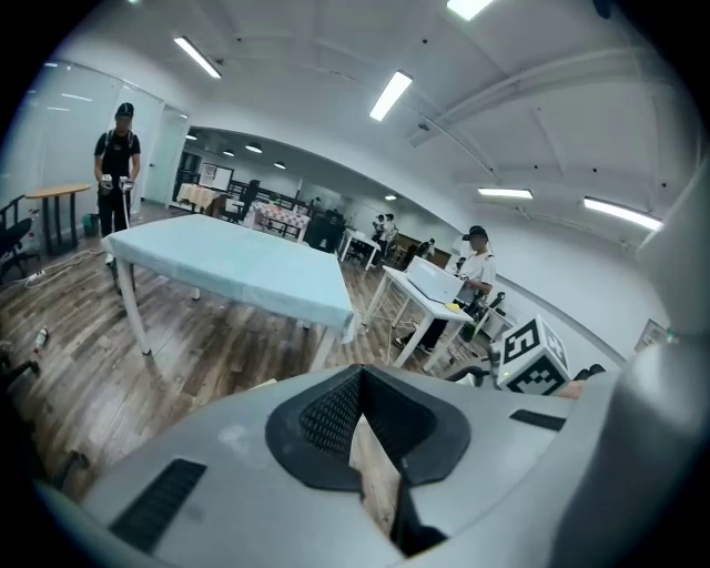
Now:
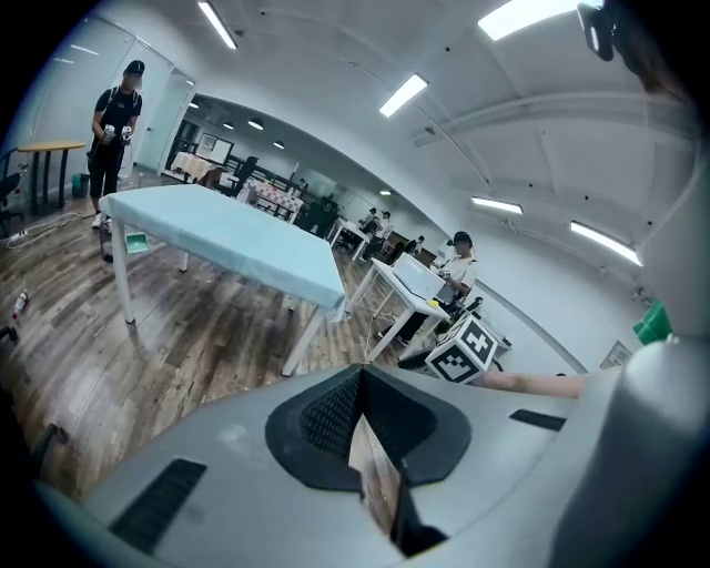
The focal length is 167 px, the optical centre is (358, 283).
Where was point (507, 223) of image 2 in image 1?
[518, 210]
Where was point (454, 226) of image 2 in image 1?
[464, 221]
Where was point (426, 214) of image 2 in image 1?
[434, 213]
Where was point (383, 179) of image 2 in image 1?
[385, 184]
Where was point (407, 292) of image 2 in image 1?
[424, 298]
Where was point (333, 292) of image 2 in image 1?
[340, 310]
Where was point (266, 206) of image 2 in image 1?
[274, 227]
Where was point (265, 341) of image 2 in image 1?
[281, 363]
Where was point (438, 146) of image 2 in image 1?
[436, 142]
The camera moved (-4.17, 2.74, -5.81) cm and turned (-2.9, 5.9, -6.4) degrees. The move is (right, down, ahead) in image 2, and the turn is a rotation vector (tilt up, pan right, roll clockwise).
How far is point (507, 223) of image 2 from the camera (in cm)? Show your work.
Same point in image 1: (518, 210)
Lens distortion: too large to triangulate
Estimated depth ≈ 305.3 cm
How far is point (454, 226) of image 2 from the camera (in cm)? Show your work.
Same point in image 1: (464, 221)
Lens distortion: too large to triangulate
Estimated depth ≈ 453.9 cm
